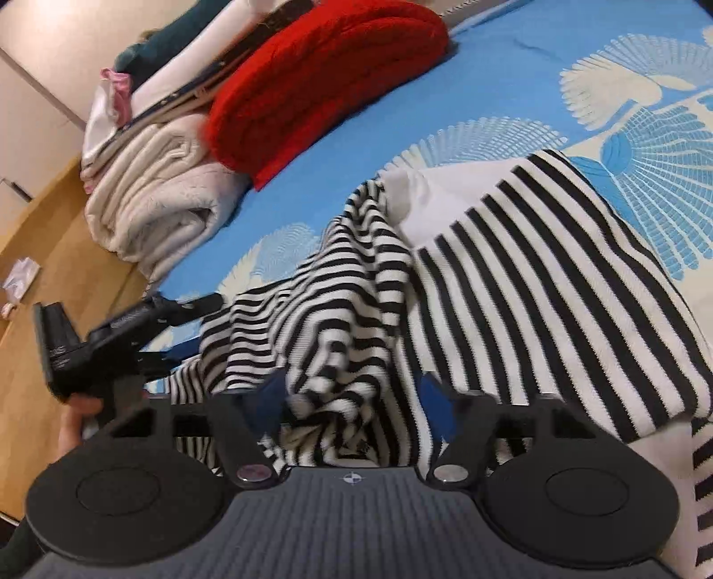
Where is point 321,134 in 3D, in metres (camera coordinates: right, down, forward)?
(-0.073, -0.357, 0.661)

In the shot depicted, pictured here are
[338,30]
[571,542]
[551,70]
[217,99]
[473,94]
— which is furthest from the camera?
[217,99]

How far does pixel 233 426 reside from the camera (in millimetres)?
73

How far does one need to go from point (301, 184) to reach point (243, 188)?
1.016ft

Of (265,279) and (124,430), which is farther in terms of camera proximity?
(265,279)

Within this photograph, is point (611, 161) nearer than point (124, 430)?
No

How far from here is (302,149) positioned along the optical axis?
0.68 m

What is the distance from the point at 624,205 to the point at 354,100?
594 millimetres

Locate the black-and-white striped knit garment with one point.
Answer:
(513, 285)

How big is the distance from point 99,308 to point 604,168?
1.22 metres

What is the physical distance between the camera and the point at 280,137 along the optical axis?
0.67 m

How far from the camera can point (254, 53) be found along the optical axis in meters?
0.56

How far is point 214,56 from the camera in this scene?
57.1cm

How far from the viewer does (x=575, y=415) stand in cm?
7.2

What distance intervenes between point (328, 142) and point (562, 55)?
45.7 centimetres

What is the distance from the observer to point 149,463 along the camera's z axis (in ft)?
0.17

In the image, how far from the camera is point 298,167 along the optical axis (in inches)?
24.81

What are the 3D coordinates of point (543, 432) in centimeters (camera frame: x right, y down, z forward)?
(4.6, 3.3, 6.7)
